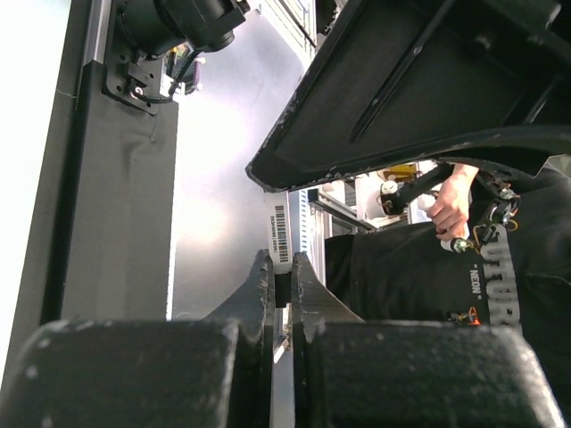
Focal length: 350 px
<question>For my depth test, please say which of point [374, 258] and point [160, 94] is the farther object.</question>
<answer>point [374, 258]</answer>
<question>For my depth test, please say which of point [278, 85] and point [434, 141] is the farther object.</question>
<answer>point [278, 85]</answer>
<question>For my depth test, please say which of point [35, 132] and point [149, 212] is the farther object.</question>
<answer>point [149, 212]</answer>
<question>Compute the depth of point [230, 33] in camera coordinates. (in cm) No need to be exact. Just the number.</question>
<answer>36</answer>
<question>Measure point [149, 212] to point [230, 33], straight line. (in cm) No need to be exact. Just the number.</question>
<answer>22</answer>
<question>Please estimate how far point [278, 85] lies from point [35, 132]. (in cm) No need to be exact. Just the number.</question>
<answer>52</answer>
